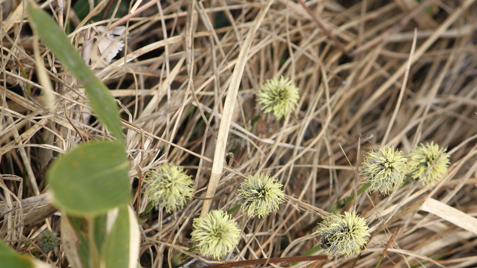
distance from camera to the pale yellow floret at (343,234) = 0.15 metres.
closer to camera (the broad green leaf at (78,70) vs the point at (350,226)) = The broad green leaf at (78,70).
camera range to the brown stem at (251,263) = 0.15 metres.
